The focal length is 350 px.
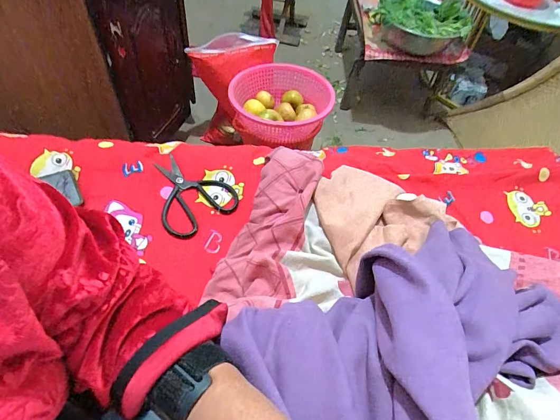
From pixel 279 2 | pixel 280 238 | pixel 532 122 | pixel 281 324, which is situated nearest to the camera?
pixel 281 324

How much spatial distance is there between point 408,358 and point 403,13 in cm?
135.4

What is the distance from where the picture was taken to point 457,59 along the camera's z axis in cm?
136.6

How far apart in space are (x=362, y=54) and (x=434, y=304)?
1276 mm

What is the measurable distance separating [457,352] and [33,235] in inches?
11.80

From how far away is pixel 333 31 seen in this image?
203.1 centimetres

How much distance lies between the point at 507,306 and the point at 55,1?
1044 millimetres

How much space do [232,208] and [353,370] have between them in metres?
0.336

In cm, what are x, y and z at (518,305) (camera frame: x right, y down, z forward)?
(25.7, 10.3, 37.8)

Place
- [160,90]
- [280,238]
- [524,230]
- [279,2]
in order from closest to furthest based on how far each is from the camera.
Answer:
[280,238] → [524,230] → [160,90] → [279,2]

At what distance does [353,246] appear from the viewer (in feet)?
1.562

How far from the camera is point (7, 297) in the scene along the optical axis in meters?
0.179

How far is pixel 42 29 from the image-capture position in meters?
0.862

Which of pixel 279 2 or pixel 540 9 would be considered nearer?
pixel 540 9

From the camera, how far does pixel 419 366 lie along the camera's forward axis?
246mm

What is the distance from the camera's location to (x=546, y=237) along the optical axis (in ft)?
1.965

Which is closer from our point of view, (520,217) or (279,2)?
(520,217)

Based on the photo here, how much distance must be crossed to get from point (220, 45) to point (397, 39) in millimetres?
626

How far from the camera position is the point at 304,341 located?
29.8 cm

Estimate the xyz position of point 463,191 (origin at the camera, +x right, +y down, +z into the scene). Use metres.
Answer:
(0.333, -0.033, 0.638)

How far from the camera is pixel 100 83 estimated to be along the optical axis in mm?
950

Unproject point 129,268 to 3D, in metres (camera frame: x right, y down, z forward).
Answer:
(-0.113, 0.044, 0.265)

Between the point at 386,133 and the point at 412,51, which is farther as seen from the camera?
the point at 386,133
